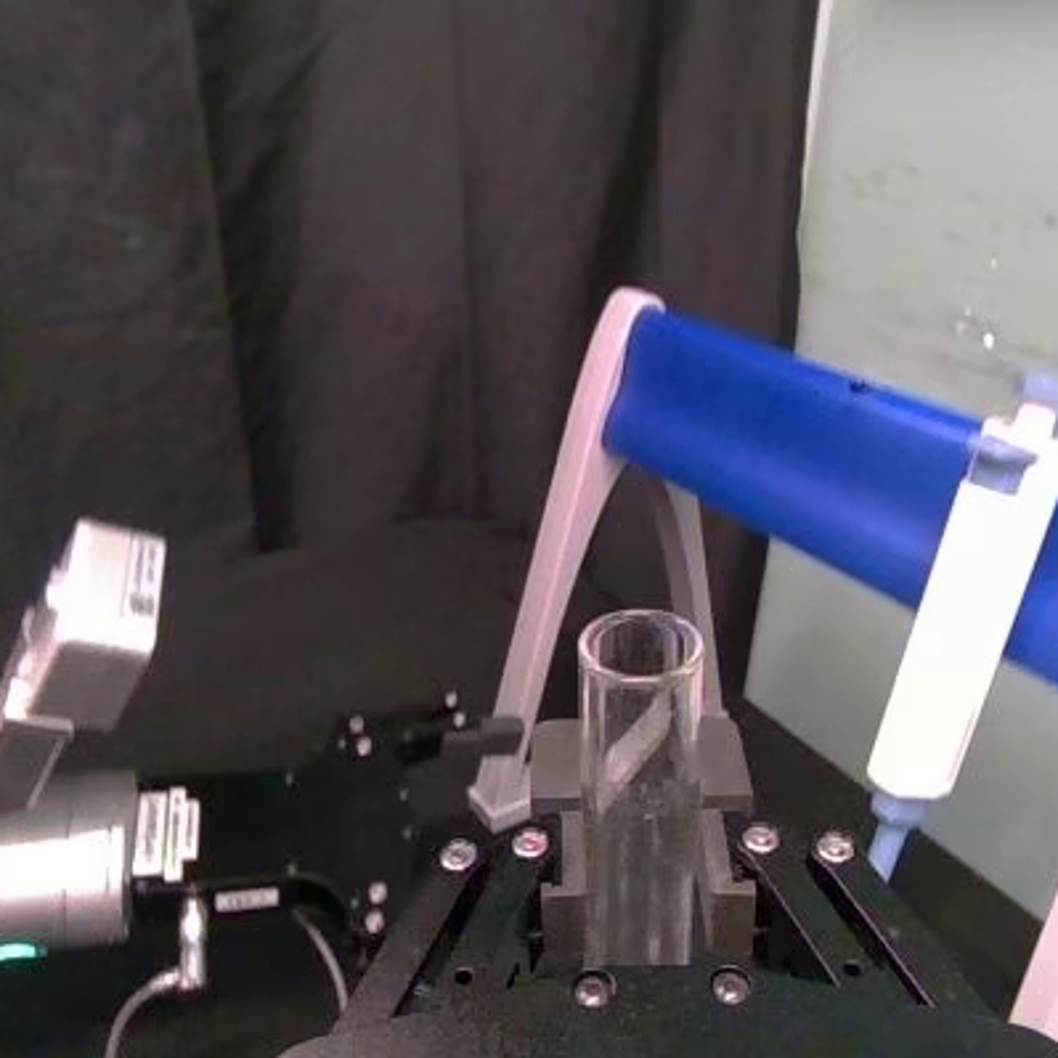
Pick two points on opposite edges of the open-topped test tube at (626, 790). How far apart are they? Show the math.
True size ≈ 1.5 cm
Edges: (582, 791), (699, 790)
Size in pixels = sqrt((699 - 582)^2 + (791 - 790)^2) = 117 px
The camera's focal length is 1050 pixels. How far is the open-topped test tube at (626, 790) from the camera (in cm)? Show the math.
Distance from the camera = focal length * true size / size in pixels = 1050 * 1.5 / 117 = 13.5 cm
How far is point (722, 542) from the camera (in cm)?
105.2
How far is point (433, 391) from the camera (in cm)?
86.2
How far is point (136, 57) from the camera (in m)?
0.65
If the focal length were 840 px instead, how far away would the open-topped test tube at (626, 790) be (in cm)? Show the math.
Distance from the camera = focal length * true size / size in pixels = 840 * 1.5 / 117 = 10.8 cm
